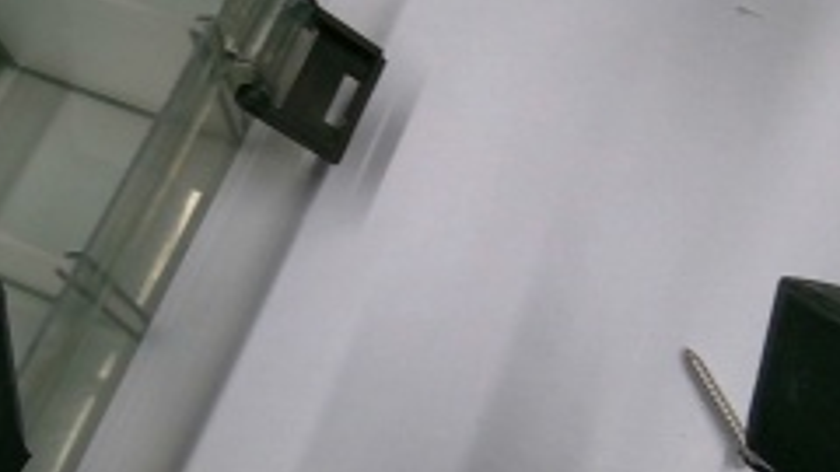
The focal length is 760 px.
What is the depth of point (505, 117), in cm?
17.1
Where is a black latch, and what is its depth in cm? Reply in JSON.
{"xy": [306, 96], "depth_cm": 15.4}
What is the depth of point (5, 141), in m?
0.177
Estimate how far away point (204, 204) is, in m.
0.162
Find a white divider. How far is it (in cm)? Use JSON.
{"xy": [103, 43], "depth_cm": 15.3}
